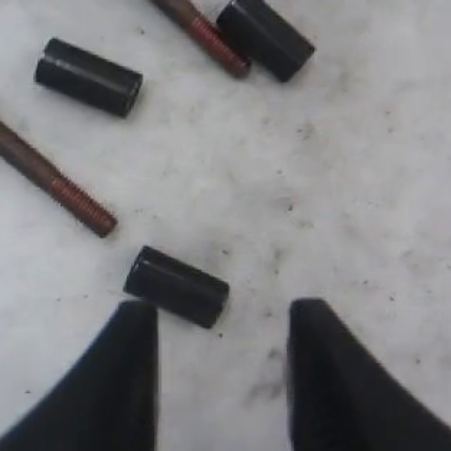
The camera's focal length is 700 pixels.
Operator: Please estimate the real-world length of the sleeve, taking its longest visible dimension.
a. 0.065 m
b. 0.120 m
c. 0.035 m
Robot: c.
Operator: Looking at the picture, what's the actual width of the sleeve in meters?
Robot: 0.017 m
Operator: Give me the depth of the sleeve.
a. 0.239 m
b. 0.127 m
c. 0.449 m
Robot: a.
